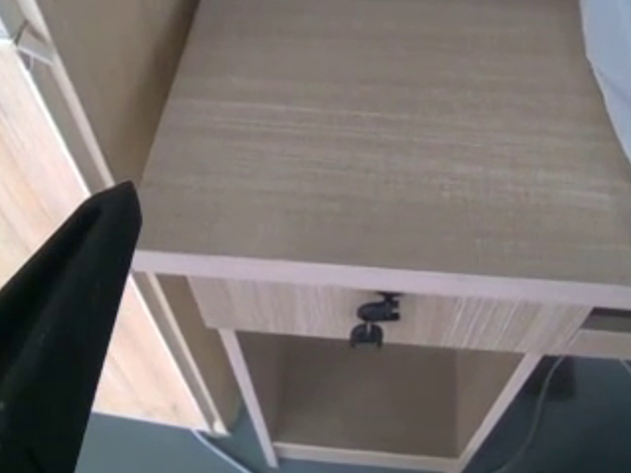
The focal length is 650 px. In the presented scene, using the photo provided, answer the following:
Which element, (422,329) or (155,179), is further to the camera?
(422,329)

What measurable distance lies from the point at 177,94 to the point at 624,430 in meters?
0.91

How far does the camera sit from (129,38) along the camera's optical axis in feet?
1.55

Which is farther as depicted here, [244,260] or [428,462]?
[428,462]

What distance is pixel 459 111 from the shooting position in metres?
0.47

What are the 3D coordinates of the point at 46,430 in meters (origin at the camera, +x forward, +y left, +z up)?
(0.090, 0.037, -0.027)

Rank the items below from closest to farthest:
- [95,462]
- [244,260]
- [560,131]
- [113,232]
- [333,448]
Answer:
[113,232] → [244,260] → [560,131] → [333,448] → [95,462]

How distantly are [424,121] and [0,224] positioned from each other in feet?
1.14

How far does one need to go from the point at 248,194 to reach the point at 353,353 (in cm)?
58.7

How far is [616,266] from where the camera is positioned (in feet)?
1.31

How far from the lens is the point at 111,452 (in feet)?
3.40

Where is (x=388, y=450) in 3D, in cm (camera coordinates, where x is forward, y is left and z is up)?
(91.8, -10.2, -29.9)

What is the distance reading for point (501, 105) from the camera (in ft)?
1.56

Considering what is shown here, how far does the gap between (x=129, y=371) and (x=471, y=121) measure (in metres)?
0.53

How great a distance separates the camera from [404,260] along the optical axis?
40.2cm

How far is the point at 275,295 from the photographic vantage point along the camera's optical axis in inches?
18.27

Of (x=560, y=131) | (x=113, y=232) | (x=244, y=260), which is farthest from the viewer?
(x=560, y=131)

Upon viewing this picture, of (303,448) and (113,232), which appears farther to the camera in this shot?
(303,448)

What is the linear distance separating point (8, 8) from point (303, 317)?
27.8 centimetres

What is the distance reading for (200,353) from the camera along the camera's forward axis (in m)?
0.78

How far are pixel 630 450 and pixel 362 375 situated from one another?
44.4cm

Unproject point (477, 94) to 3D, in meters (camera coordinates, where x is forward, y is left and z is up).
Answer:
(0.482, -0.120, 0.105)

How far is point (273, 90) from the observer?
1.581 ft
